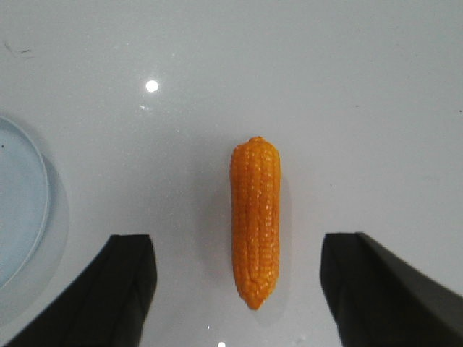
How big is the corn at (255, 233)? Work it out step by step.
Real size: about 13.8 cm
Opposite edges: (255, 137), (255, 309)
Size in pixels = 309 - 137 = 172 px
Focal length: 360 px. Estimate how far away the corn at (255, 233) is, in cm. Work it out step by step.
Depth = focal length * real size / size in pixels = 360 * 13.8 / 172 = 28.9 cm
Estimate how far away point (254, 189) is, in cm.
28.7
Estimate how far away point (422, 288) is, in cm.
7.8
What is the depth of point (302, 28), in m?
0.376
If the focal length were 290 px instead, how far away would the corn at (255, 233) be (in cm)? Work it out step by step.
Depth = focal length * real size / size in pixels = 290 * 13.8 / 172 = 23.3 cm
